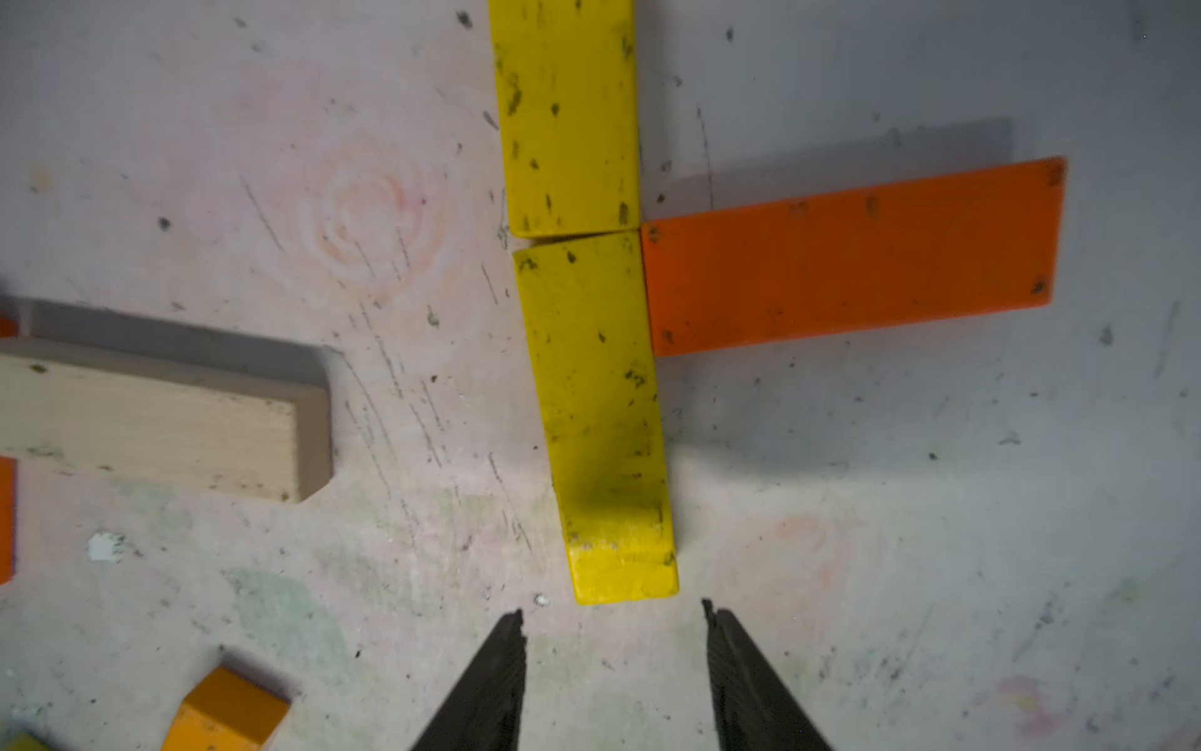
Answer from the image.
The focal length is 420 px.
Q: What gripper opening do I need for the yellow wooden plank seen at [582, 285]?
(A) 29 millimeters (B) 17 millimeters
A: (A) 29 millimeters
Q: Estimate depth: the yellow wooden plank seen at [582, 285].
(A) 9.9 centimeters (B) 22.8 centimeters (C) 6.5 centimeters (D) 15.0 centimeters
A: (A) 9.9 centimeters
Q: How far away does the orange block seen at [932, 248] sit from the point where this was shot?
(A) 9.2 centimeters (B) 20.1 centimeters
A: (A) 9.2 centimeters
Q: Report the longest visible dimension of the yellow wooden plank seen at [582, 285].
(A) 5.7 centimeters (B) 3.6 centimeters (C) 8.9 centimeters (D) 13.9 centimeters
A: (C) 8.9 centimeters
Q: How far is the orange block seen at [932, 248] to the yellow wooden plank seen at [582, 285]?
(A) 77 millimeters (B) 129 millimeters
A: (A) 77 millimeters
